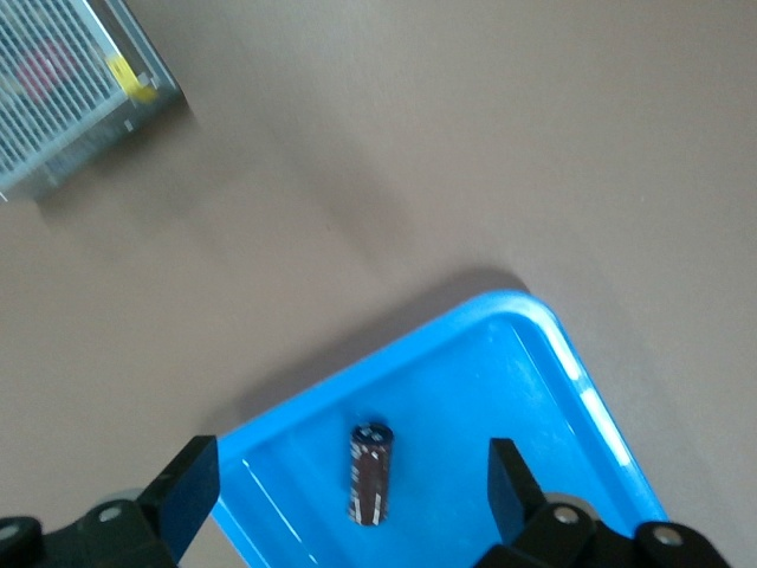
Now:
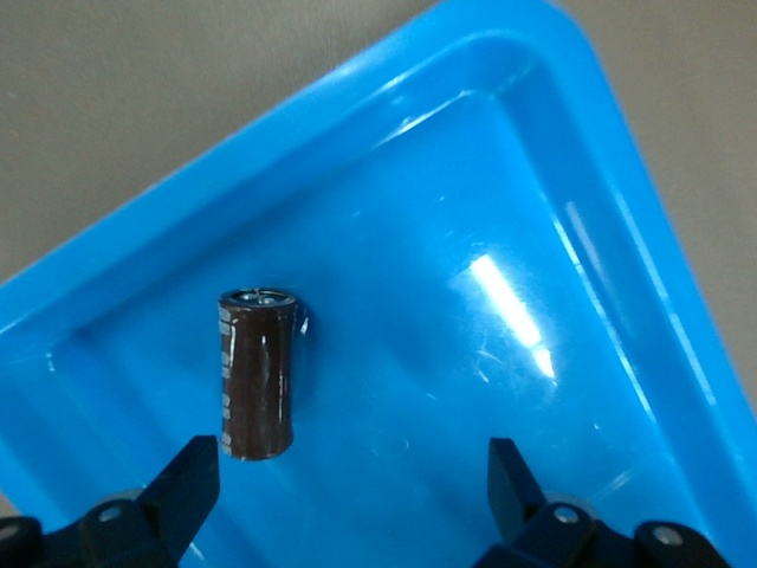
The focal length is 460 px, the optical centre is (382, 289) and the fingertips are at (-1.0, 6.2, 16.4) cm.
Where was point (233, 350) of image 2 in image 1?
[358, 466]
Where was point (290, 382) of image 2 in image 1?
[388, 480]
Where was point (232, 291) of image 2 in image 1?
[354, 426]
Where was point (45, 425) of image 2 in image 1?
[247, 502]
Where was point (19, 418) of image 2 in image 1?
[236, 499]
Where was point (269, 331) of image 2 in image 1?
[379, 456]
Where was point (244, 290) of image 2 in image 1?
[361, 425]
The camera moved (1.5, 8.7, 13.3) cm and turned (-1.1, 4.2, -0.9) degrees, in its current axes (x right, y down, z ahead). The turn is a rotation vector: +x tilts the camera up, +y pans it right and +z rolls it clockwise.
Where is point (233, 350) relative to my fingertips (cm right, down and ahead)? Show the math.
Match in image 1: (358, 466)
Lens distortion: small
With the camera's turn undone = (358, 466) rotated by (1.1, -4.2, 0.9) degrees = (322, 456)
Shift in y = 456 - 350 = 106 px
Pixels from centre = 456 - 289 = 167 px
Depth = (focal length * move down - pixels from centre * move ahead) / shift = (460 * 8.7 - 167 * 13.3) / 106 = (4002 - 2221.1) / 106 = 1780.9 / 106 = 16.8 cm
Right of the camera = (x - centre x) * depth / focal length = (233 - 382) * 16.8 / 460 = -5.4 cm
Down from the camera = (y - centre y) * depth / focal length = (350 - 289) * 16.8 / 460 = 2.2 cm
Offset = (right, down, depth) - fingertips = (-5.4, 2.2, 16.8) - (-1.0, 6.2, 16.4) = (-4.4, -4.0, 0.4) cm
Between the fingers? no
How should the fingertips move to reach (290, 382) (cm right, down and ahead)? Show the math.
Match in image 1: (388, 480)
Lens distortion: small
With the camera's turn undone = (388, 480) rotated by (1.1, -4.2, 0.9) degrees = (351, 470)
Shift in y = 470 - 382 = 88 px
Pixels from centre = 470 - 289 = 181 px
Depth = (focal length * move down - pixels from centre * move ahead) / shift = (460 * 8.7 - 181 * 13.3) / 88 = (4002 - 2407.3) / 88 = 1594.7 / 88 = 18.1 cm
Right of the camera = (x - centre x) * depth / focal length = (290 - 382) * 18.1 / 460 = -3.6 cm
Down from the camera = (y - centre y) * depth / focal length = (382 - 289) * 18.1 / 460 = 3.7 cm
Offset = (right, down, depth) - fingertips = (-3.6, 3.7, 18.1) - (-1.0, 6.2, 16.4) = (-2.6, -2.5, 1.7) cm
Between the fingers? no
